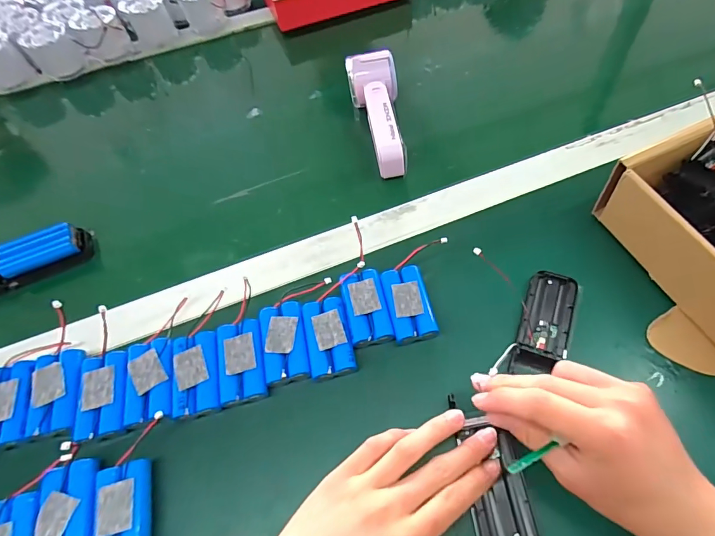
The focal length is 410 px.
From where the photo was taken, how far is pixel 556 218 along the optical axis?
0.394 meters

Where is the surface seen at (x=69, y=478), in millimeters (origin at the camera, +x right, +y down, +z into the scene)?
(-204, 151, 321)

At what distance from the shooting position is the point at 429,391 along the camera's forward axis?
0.334 meters

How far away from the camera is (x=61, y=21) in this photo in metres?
0.601

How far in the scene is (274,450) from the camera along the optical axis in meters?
0.336

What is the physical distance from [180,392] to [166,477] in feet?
0.203

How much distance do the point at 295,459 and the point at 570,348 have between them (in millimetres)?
237

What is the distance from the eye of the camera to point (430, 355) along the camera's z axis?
345 millimetres

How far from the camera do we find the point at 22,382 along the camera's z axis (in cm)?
36.3

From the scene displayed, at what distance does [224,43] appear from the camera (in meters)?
0.670

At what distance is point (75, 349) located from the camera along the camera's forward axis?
38.1 centimetres

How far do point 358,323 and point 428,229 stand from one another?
0.409 ft

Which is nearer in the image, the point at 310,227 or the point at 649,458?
the point at 649,458

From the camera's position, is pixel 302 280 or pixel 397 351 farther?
pixel 302 280

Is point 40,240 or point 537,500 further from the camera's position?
point 40,240

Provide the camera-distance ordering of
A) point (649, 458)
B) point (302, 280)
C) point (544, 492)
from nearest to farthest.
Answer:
point (649, 458) → point (544, 492) → point (302, 280)

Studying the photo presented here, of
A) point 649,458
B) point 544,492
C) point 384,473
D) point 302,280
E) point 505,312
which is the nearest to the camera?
point 649,458

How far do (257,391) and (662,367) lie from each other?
1.061 ft

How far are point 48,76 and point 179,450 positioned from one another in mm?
565

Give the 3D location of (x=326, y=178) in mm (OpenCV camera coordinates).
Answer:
(-31, -95, 449)

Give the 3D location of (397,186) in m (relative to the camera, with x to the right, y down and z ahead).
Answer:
(0.046, -0.090, 0.454)

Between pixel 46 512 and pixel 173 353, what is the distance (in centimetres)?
12.6

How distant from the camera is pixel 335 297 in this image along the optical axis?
0.367m
